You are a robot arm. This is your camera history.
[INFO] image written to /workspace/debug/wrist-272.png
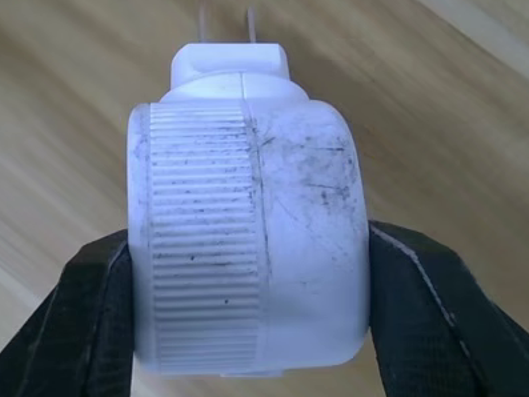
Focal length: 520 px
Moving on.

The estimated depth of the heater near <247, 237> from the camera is 9 centimeters.
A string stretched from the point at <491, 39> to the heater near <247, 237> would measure 12 centimeters.
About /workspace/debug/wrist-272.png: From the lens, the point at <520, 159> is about 16 centimeters away.
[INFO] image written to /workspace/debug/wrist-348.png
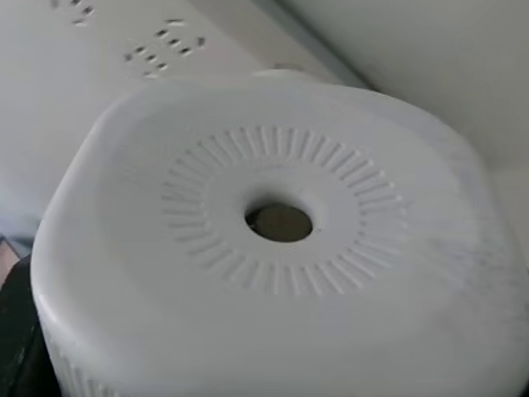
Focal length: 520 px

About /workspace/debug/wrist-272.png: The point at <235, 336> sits 9 centimeters from the camera.
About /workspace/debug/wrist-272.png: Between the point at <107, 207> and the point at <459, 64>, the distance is 12 centimeters.
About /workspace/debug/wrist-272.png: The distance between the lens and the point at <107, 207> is 16 centimeters.
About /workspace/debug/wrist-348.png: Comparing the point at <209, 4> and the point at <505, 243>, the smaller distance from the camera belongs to the point at <505, 243>.
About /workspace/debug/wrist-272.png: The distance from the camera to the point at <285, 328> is 9 centimeters.
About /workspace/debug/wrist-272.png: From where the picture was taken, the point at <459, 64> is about 16 centimeters away.
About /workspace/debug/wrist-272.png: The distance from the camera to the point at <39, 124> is 16 centimeters.
